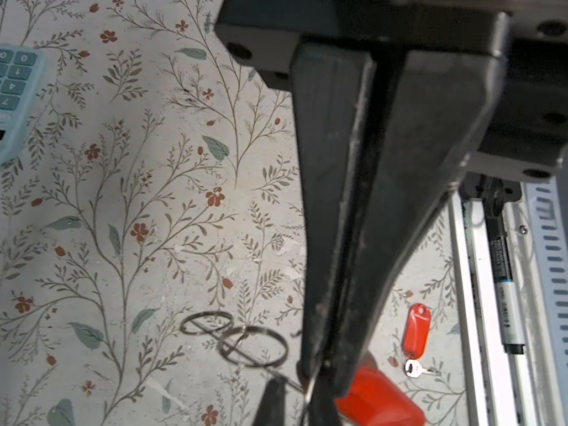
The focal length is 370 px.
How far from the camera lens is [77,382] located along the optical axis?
322 mm

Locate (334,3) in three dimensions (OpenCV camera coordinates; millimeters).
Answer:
(13, -50, 91)

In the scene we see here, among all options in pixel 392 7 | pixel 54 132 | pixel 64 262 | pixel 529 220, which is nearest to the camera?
pixel 392 7

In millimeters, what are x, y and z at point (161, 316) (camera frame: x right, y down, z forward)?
(-109, 85, 342)

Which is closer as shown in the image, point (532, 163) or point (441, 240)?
point (532, 163)

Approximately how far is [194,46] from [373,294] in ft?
1.30

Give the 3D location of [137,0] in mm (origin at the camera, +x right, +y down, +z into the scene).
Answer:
(-168, -230, 419)

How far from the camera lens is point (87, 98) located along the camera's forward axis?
0.38 meters

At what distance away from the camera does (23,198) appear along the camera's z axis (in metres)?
0.35

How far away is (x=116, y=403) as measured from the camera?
1.057 ft

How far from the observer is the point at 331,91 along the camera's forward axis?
8.8cm

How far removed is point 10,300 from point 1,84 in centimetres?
19.0

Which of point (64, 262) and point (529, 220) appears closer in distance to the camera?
point (64, 262)

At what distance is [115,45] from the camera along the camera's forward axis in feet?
1.32

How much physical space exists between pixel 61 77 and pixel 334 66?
397mm

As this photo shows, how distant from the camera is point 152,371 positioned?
33.1 cm

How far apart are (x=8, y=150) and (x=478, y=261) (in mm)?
463

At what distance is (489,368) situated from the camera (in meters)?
0.36

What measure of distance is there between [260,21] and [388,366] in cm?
33.2

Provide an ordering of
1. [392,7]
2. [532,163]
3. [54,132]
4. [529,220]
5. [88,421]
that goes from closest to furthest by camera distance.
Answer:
[392,7]
[532,163]
[88,421]
[54,132]
[529,220]

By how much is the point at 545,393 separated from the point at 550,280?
0.10 meters

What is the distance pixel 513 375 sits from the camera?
36.5cm

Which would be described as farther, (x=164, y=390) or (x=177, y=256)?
(x=177, y=256)
